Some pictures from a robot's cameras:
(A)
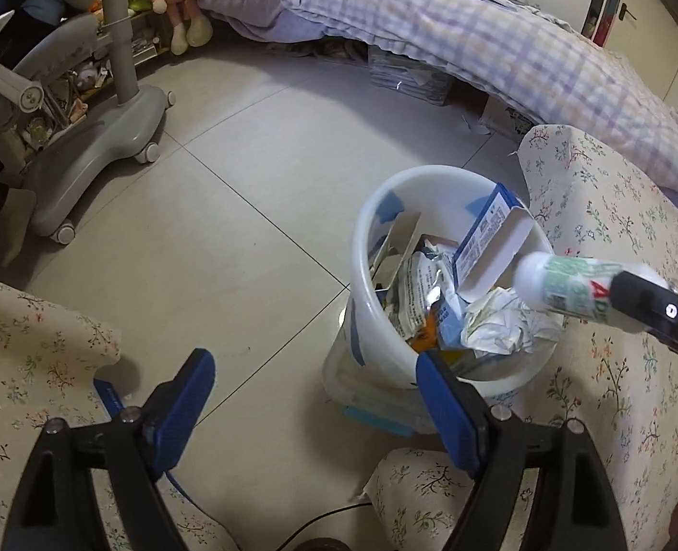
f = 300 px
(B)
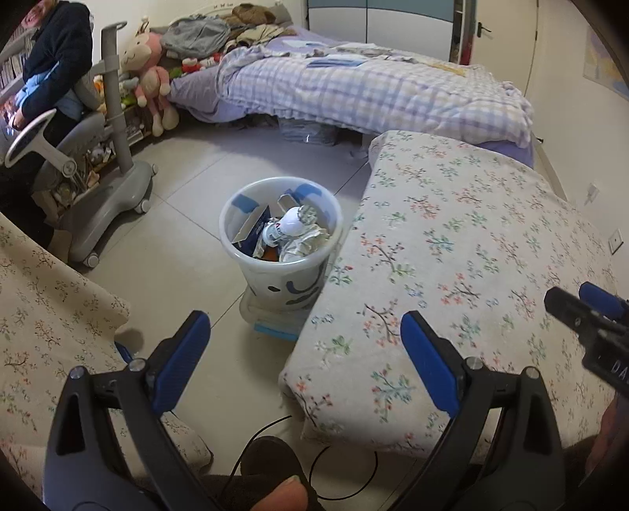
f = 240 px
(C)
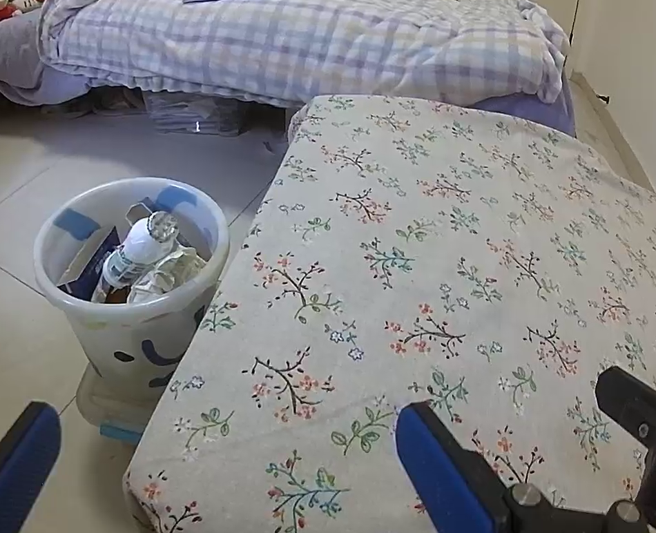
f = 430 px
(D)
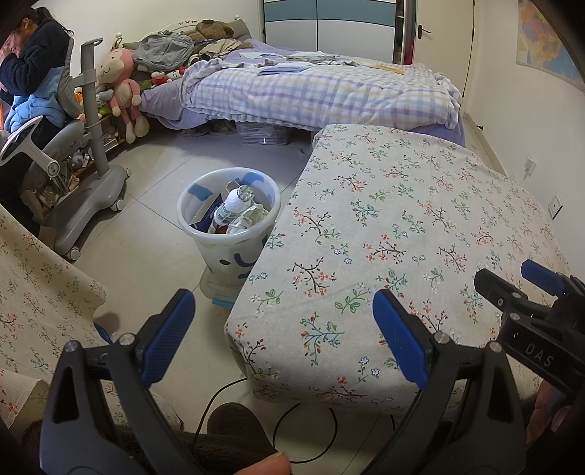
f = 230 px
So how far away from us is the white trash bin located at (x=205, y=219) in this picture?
41.6 centimeters
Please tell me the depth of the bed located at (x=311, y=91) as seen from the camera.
63.9 centimeters
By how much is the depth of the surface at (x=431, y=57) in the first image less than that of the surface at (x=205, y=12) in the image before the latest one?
21.4 centimeters
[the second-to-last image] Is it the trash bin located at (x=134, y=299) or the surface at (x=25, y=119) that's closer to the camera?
the trash bin located at (x=134, y=299)
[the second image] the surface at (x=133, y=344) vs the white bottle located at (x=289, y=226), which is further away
the surface at (x=133, y=344)
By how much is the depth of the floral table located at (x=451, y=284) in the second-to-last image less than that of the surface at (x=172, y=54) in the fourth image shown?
66.5 centimeters
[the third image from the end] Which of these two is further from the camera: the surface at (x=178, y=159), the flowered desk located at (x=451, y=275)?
the surface at (x=178, y=159)
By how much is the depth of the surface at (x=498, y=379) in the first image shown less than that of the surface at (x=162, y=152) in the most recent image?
99.8 centimeters
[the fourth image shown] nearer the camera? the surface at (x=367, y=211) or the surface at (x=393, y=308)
the surface at (x=393, y=308)
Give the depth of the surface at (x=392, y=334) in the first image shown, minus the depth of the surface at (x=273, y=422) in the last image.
-19.6 centimeters
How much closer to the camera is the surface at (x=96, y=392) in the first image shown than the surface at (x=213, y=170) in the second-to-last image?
65.6 centimeters
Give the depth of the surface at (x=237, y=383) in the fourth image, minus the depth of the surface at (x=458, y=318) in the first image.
22.1 centimeters
